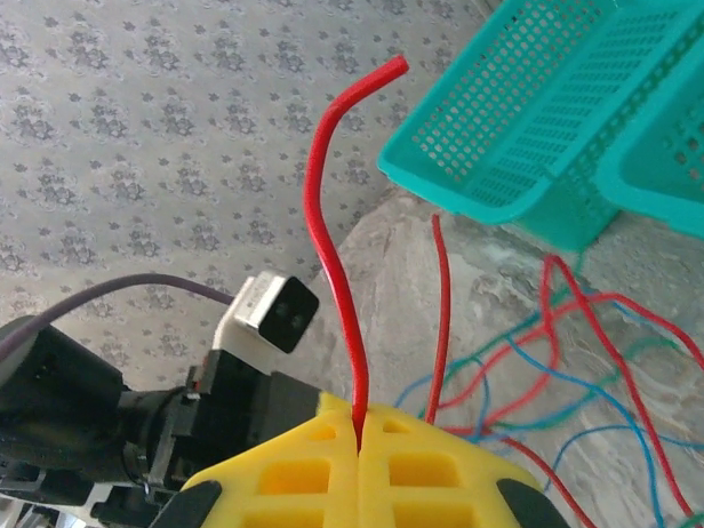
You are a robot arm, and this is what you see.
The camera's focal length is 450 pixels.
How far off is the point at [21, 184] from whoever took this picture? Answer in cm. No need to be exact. The depth of the point at [21, 184] is 58 centimetres.
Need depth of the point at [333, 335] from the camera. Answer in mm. The point at [333, 335] sits 569 millimetres from the camera.
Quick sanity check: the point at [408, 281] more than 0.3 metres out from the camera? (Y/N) Y.
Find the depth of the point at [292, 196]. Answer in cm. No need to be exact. The z-distance from the camera to the point at [292, 196] is 71 centimetres.
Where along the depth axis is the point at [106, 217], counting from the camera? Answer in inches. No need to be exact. Seen from the camera, the point at [106, 217] lies at a depth of 25 inches.
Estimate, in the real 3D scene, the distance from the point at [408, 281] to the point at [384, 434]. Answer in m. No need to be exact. From the point at [408, 281] to the point at [384, 434] it is 0.44 metres.
